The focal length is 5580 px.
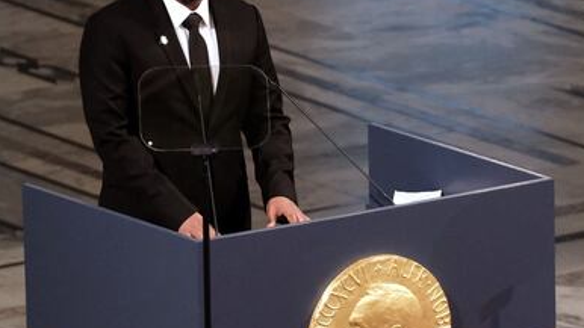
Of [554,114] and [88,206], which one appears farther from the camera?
[554,114]

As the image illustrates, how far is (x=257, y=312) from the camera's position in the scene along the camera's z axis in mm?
11805

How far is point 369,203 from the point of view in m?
13.4

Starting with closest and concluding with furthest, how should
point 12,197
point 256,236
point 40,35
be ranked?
point 256,236 → point 12,197 → point 40,35

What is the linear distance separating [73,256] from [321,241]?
28.7 inches

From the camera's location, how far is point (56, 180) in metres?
21.4

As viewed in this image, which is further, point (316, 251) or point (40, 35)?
point (40, 35)

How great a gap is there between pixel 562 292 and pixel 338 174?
2668 mm

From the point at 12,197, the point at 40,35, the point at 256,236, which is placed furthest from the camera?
the point at 40,35

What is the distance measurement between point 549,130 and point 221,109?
9.67 m

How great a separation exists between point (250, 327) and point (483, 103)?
11.4 meters

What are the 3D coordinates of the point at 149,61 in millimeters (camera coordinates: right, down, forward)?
(-328, -236, 12808)

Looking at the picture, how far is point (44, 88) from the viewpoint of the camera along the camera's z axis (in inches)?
936

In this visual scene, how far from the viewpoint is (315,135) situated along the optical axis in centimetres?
2265

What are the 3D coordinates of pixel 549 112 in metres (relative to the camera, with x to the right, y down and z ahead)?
(1.06, -0.21, 22.88)

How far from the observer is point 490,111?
22900 millimetres

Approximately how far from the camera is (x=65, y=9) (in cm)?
2609

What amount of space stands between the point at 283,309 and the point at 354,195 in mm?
9107

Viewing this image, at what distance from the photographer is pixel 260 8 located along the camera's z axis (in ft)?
85.3

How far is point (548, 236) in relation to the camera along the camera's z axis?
41.7 ft

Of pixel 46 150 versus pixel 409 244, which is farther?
pixel 46 150

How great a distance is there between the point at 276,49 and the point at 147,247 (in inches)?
508

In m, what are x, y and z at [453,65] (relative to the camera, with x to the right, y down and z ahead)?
(0.70, -0.43, 24.23)
